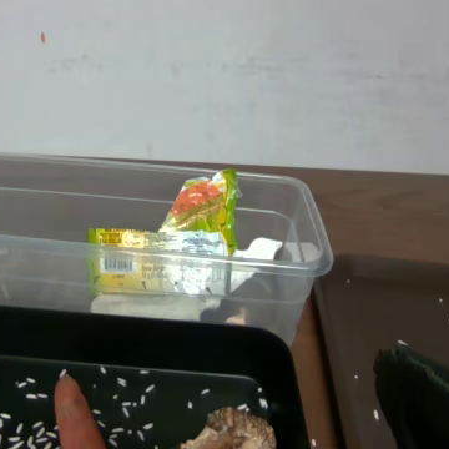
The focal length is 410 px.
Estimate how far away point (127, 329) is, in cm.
27.7
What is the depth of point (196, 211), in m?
0.33
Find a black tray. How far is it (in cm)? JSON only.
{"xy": [196, 356], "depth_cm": 28.4}
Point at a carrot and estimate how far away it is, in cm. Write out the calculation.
Position in the image: (85, 428)
Endpoints: (58, 423), (89, 410)
Apparent span = √((89 − 58)² + (423 − 410)²) = 34 px
Real span ≈ 1.9 cm
Distance from the camera = focal length × real span ÷ apparent span = 410 × 1.9 ÷ 34 = 22.9 cm
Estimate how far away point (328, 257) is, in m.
0.26
